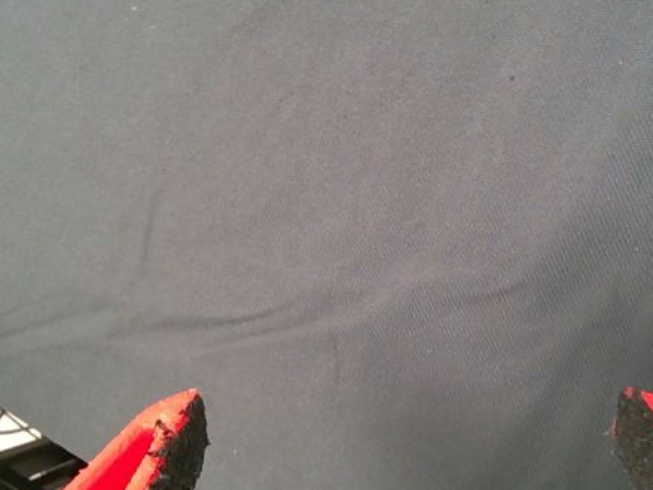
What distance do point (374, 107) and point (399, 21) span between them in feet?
0.082

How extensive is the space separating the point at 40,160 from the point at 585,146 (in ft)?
0.578

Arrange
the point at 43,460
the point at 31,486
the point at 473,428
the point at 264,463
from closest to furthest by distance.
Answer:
the point at 473,428, the point at 264,463, the point at 31,486, the point at 43,460

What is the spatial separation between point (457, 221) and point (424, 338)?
37 mm

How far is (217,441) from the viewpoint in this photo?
19.9cm

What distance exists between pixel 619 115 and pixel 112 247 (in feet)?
0.539

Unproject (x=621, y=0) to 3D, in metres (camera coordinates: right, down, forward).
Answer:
(0.079, -0.065, 0.151)

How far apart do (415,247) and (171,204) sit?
8.1 cm

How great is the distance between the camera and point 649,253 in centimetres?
15.5

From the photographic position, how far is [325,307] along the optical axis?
7.20 inches

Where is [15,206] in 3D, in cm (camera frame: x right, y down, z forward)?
(-10.9, -1.3, 20.9)

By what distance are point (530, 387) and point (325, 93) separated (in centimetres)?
10.8

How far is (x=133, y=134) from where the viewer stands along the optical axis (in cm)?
19.4

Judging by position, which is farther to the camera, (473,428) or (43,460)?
(43,460)

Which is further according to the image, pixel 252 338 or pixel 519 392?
pixel 252 338

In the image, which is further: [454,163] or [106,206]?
[106,206]

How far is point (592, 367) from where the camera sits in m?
0.162

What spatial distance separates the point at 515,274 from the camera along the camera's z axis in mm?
166

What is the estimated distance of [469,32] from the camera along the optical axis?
162 millimetres

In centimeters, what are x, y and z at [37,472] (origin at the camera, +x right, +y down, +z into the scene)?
(-29.9, 23.7, 59.6)

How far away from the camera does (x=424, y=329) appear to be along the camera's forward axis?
17.5 centimetres

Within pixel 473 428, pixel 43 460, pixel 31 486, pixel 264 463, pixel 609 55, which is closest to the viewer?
pixel 609 55

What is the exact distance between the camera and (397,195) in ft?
0.567
